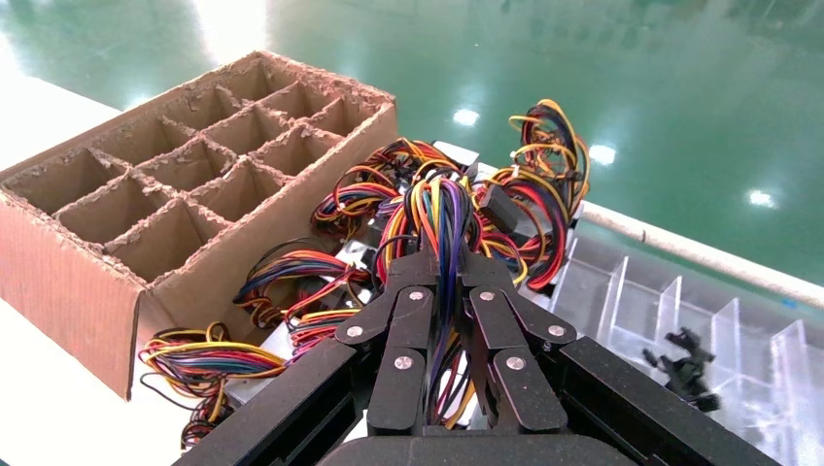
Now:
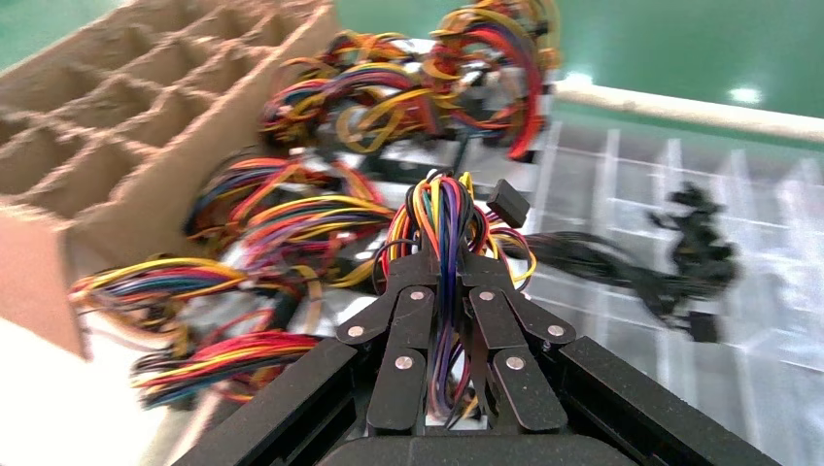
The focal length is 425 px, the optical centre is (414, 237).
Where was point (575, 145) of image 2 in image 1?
[589, 260]
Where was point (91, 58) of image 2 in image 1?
[177, 114]
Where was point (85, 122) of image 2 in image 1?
[163, 178]
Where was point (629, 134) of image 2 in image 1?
[640, 261]
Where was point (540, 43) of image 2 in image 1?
[572, 186]
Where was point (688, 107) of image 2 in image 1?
[697, 249]
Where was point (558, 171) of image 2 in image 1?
[569, 282]
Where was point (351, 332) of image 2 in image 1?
on the gripper
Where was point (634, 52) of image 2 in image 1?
[655, 184]
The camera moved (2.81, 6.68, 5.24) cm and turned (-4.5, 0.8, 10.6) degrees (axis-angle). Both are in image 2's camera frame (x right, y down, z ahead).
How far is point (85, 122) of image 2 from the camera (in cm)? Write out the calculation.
Same point in image 1: (163, 178)
Lens distortion: small
Without the rotation = (163, 178) rotated by (4.5, -0.8, -10.6) degrees = (143, 192)
Disparity in y = 192 - 122 = 70 px
Pixels from centre = 192 - 237 = -45 px
Depth = (focal length * move down - pixels from centre * move ahead) / disparity = (425 * 6.68 - (-45) * 5.24) / 70 = (2839 - (-235.8)) / 70 = 3074.8 / 70 = 43.9 cm
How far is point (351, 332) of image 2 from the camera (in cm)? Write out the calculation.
Same point in image 1: it moves with the camera, so can't triangulate
Depth: about 10.2 cm
